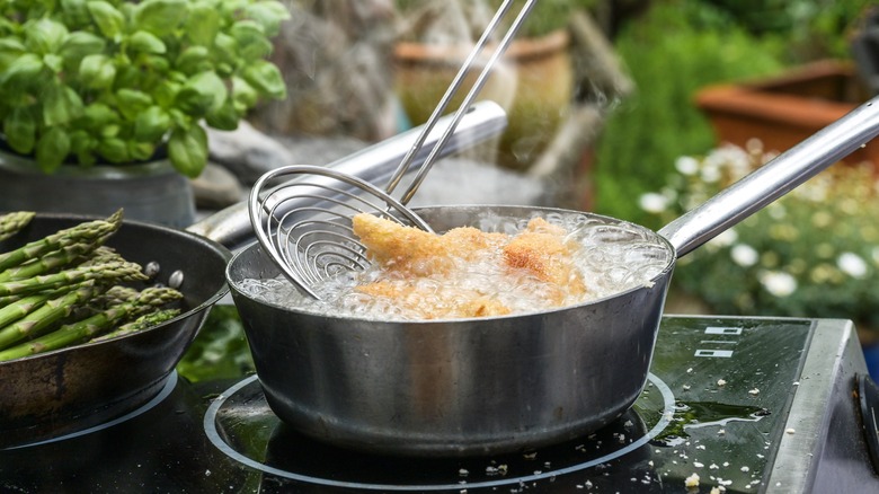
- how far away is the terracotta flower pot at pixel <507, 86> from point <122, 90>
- 98.5 cm.
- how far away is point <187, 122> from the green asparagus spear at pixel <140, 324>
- 23.3 cm.
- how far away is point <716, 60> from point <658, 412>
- 193.5 cm.
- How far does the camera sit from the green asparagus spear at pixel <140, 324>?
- 85.6 cm.
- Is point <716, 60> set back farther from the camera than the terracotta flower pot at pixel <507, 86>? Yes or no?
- Yes.
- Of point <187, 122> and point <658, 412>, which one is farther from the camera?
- Point <187, 122>.
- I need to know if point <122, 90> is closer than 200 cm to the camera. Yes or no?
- Yes.
